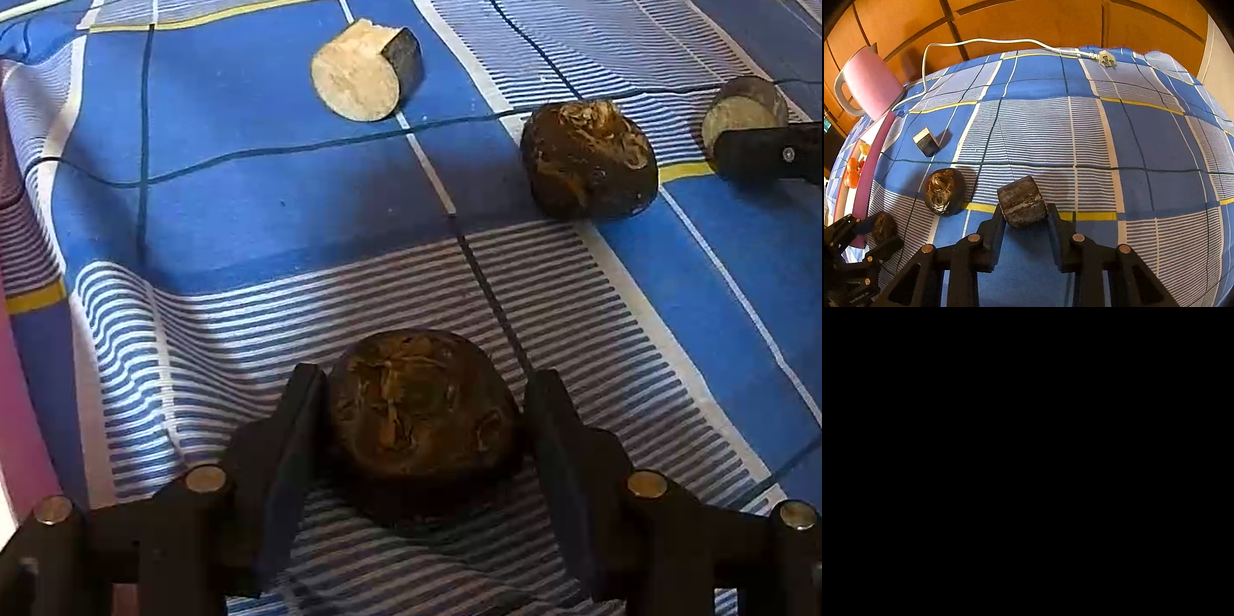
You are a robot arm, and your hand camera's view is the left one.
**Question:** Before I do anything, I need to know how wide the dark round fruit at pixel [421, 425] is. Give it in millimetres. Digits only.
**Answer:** 40

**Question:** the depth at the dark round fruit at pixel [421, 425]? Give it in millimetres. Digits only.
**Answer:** 98

